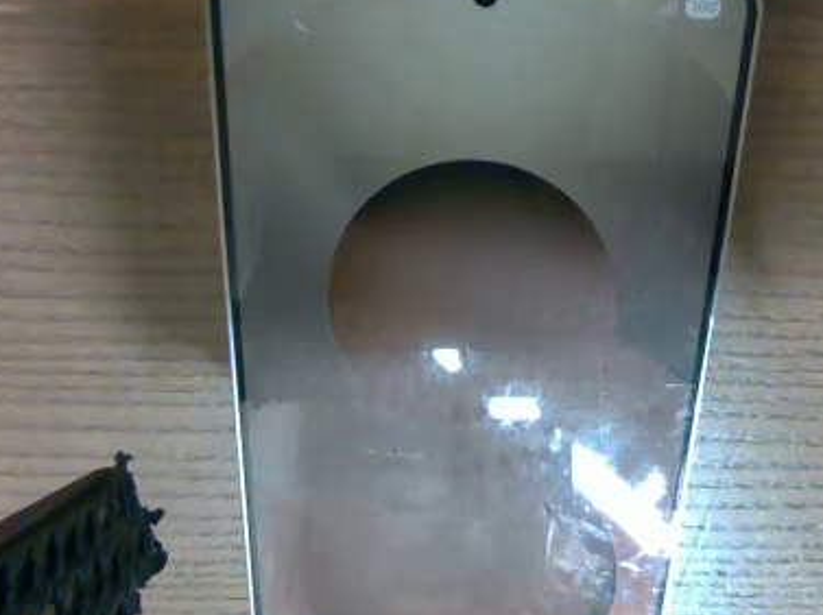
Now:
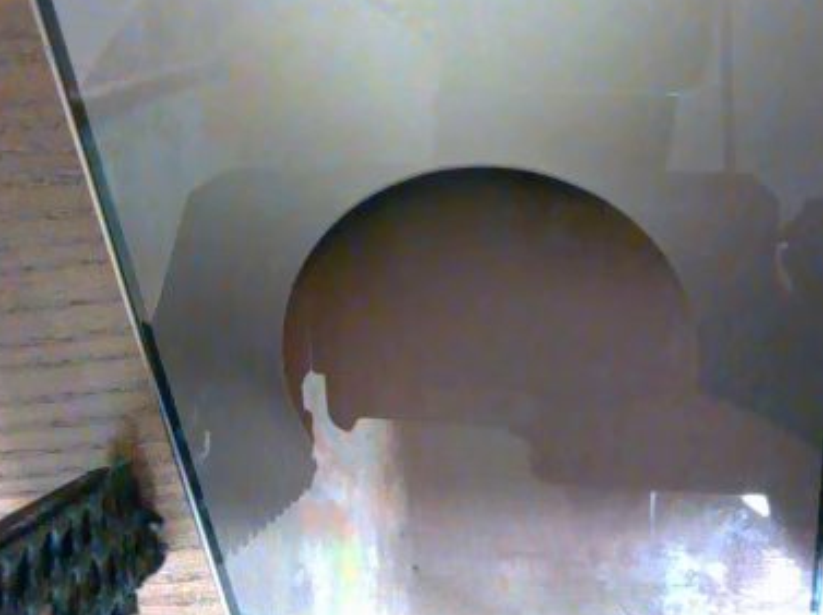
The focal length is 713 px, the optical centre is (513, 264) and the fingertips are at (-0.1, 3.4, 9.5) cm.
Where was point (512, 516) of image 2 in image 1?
[470, 420]
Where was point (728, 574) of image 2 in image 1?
[618, 476]
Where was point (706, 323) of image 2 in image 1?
[621, 288]
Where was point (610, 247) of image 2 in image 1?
[564, 227]
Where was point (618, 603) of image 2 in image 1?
[538, 494]
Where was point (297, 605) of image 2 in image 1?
[296, 465]
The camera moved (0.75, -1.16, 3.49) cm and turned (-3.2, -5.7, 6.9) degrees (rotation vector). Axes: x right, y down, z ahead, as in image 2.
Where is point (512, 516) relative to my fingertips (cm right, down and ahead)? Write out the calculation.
Same point in image 1: (470, 420)
Lens distortion: small
With the camera's turn undone = (470, 420) rotated by (3.2, 5.7, -6.9) degrees = (557, 379)
Shift in y = 379 − 516 = -137 px
Pixels from centre = 379 − 264 = 115 px
Depth = (focal length × move down − pixels from centre × move ahead) ÷ shift = (713 × (-1.16) − 115 × 3.49) ÷ (-137) = (-827.08 − 401.35) ÷ (-137) = -1228.43 ÷ (-137) = 9.0 cm
Right of the camera = (x − centre x) × depth ÷ focal length = (512 − 513) × 9.0 ÷ 713 = 0.0 cm
Down from the camera = (y − centre y) × depth ÷ focal length = (516 − 264) × 9.0 ÷ 713 = 3.2 cm
From the fingertips = (right, down, depth) − fingertips = (0.0, 3.2, 9.0) − (-0.1, 3.4, 9.5) = (0.1, -0.2, -0.5) cm
Between the fingers? yes
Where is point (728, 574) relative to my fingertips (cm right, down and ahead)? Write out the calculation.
Same point in image 1: (618, 476)
Lens distortion: small
With the camera's turn undone = (618, 476) rotated by (3.2, 5.7, -6.9) degrees = (712, 419)
Shift in y = 419 − 574 = -155 px
Pixels from centre = 419 − 264 = 155 px
Depth = (focal length × move down − pixels from centre × move ahead) ÷ shift = (713 × (-1.16) − 155 × 3.49) ÷ (-155) = (-827.08 − 540.95) ÷ (-155) = -1368.03 ÷ (-155) = 8.8 cm
Right of the camera = (x − centre x) × depth ÷ focal length = (728 − 513) × 8.8 ÷ 713 = 2.7 cm
Down from the camera = (y − centre y) × depth ÷ focal length = (574 − 264) × 8.8 ÷ 713 = 3.8 cm
From the fingertips = (right, down, depth) − fingertips = (2.7, 3.8, 8.8) − (-0.1, 3.4, 9.5) = (2.8, 0.4, -0.7) cm
Between the fingers? maybe
